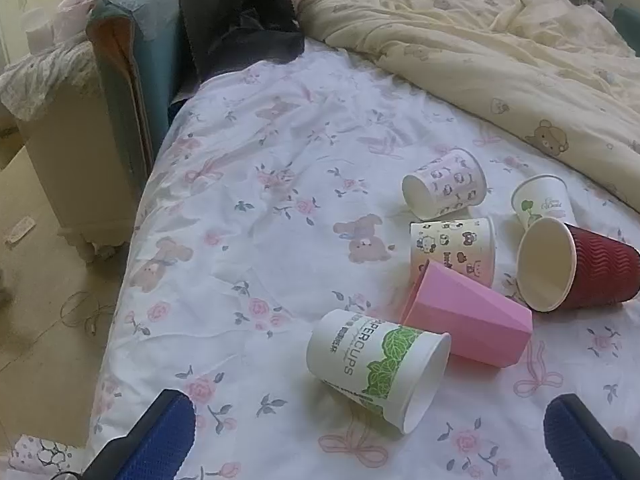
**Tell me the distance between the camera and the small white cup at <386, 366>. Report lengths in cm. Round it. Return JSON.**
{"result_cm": 24}

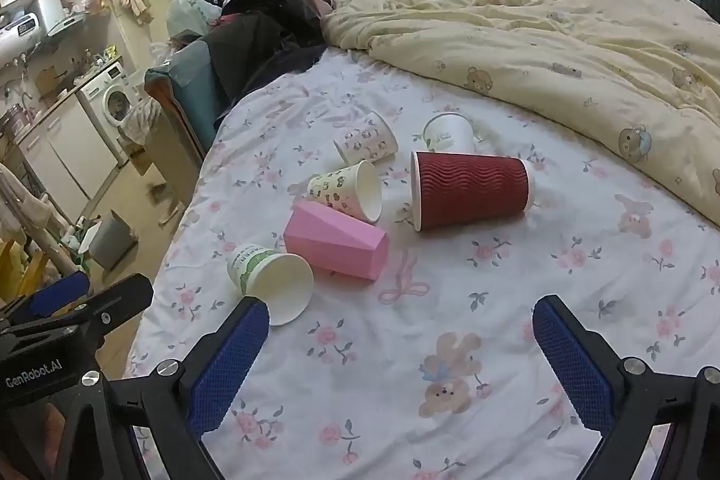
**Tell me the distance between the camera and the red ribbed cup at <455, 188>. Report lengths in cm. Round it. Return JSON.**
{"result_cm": 31}

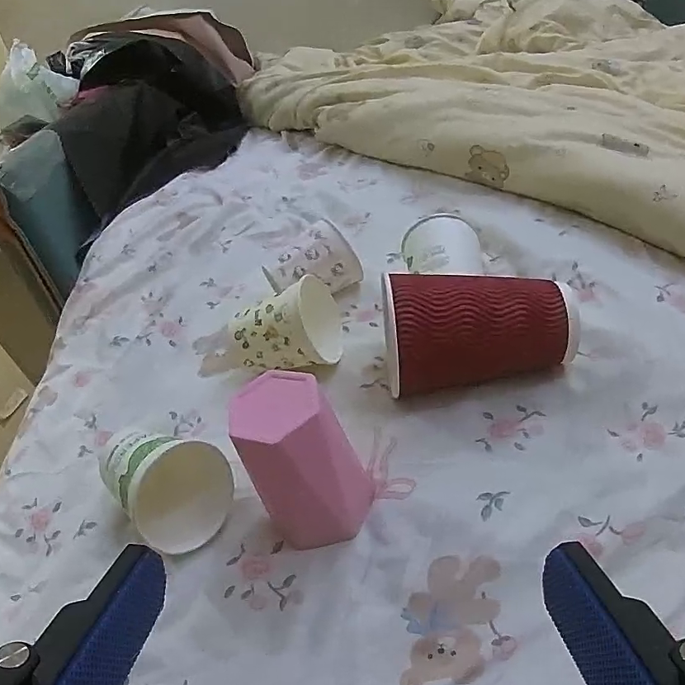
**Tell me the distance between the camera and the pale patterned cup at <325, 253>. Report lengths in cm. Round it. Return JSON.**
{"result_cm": 42}

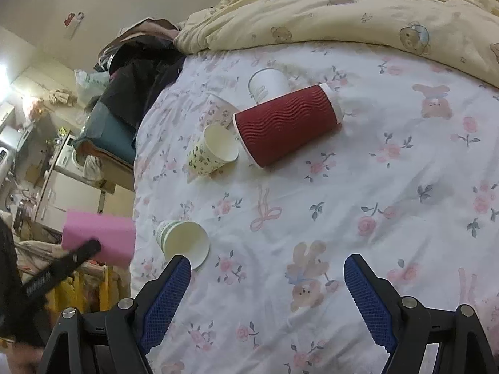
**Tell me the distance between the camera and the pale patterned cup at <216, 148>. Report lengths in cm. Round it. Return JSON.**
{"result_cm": 33}

